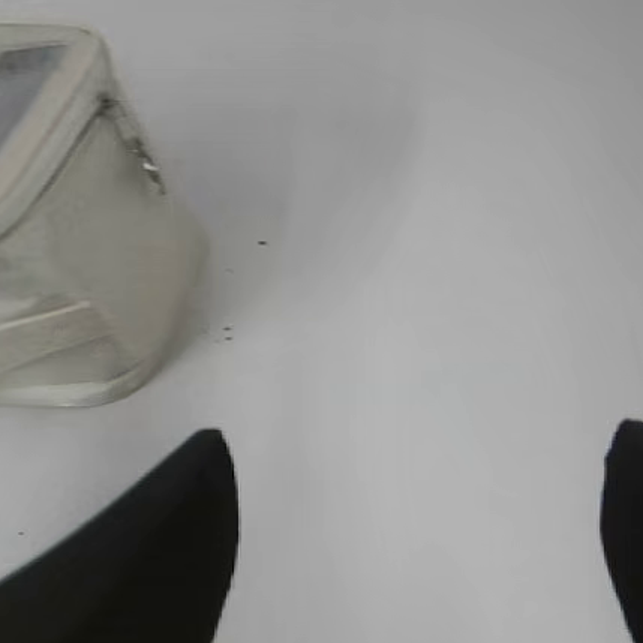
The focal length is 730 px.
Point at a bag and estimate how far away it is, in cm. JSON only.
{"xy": [74, 255], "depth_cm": 33.4}
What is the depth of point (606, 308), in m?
0.413
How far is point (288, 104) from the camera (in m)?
0.527
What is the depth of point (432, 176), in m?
0.478
